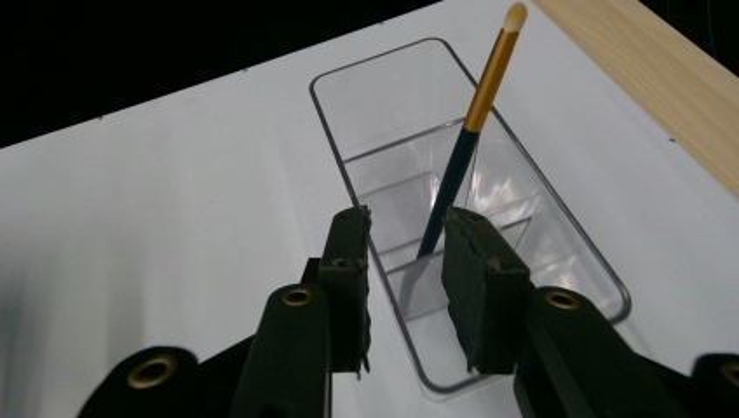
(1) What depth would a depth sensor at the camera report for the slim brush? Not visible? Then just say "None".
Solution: roughly 5.8in
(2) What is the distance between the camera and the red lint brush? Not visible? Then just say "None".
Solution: None
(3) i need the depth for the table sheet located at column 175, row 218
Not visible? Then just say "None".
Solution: roughly 10.0in
